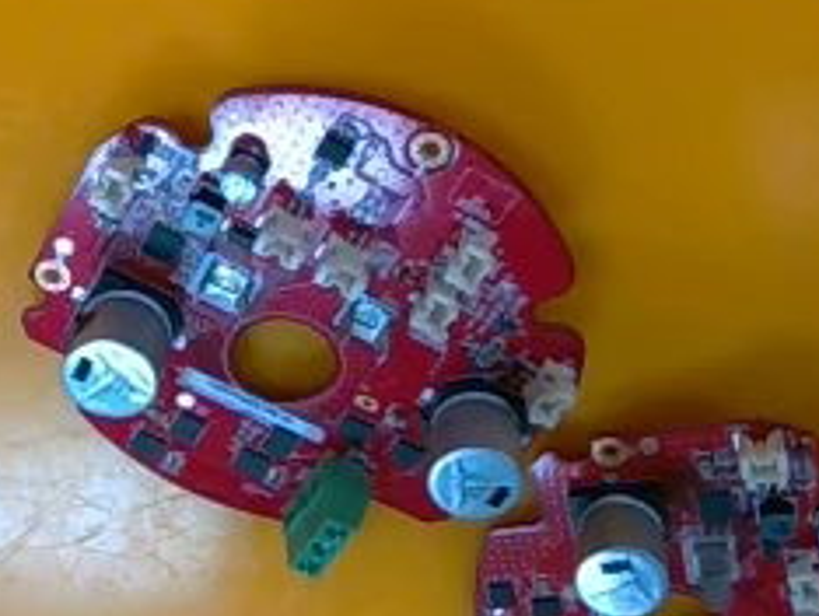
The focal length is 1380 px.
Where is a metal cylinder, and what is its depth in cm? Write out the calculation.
Location: (470, 449)
Endpoints: (476, 393), (476, 519)
Apparent size = 519 - 393 = 126 px
Real size ~ 2.1 cm
Depth = focal length * real size / apparent size = 1380 * 2.1 / 126 = 23.0 cm
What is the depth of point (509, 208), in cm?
22.1
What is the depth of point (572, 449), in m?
0.26
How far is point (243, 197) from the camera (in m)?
0.22
